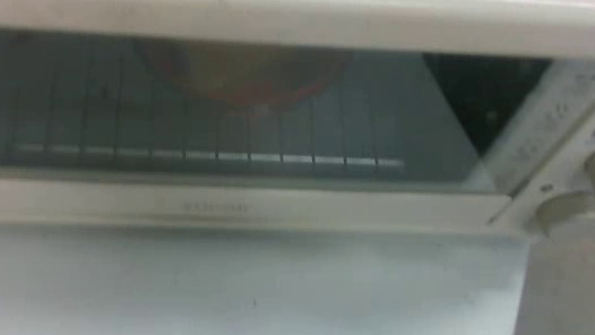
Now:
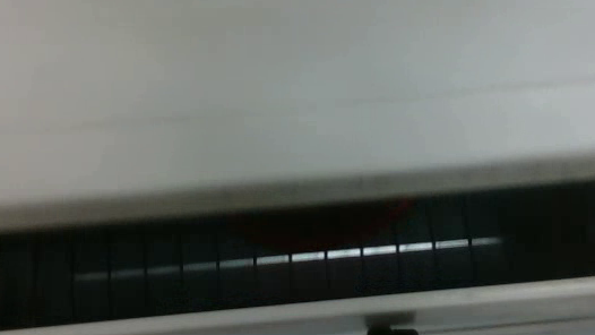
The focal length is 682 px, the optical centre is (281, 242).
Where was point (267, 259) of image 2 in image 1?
[195, 153]
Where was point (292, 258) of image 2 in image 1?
[218, 155]
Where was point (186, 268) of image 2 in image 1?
[119, 151]
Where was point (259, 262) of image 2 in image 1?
[188, 154]
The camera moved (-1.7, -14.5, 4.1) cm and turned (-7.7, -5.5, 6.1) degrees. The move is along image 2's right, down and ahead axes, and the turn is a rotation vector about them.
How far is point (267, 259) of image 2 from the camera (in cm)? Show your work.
Same point in image 1: (195, 153)
Lens distortion: small
With the camera's turn undone = (195, 153) rotated by (7.7, 5.5, -6.1) degrees = (245, 65)
Parallax in y = 65 - 259 = -194 px
Pixels from centre = 65 - 242 = -177 px
Depth = (focal length · move down - pixels from centre · move ahead) / parallax = (682 · (-14.5) - (-177) · 4.1) / (-194) = (-9889 - (-725.7)) / (-194) = -9163.3 / (-194) = 47.2 cm
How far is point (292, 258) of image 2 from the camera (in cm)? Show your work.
Same point in image 1: (218, 155)
Lens distortion: small
With the camera's turn undone = (218, 155) rotated by (7.7, 5.5, -6.1) degrees = (269, 64)
Parallax in y = 64 - 258 = -194 px
Pixels from centre = 64 - 242 = -178 px
Depth = (focal length · move down - pixels from centre · move ahead) / parallax = (682 · (-14.5) - (-178) · 4.1) / (-194) = (-9889 - (-729.8)) / (-194) = -9159.2 / (-194) = 47.2 cm
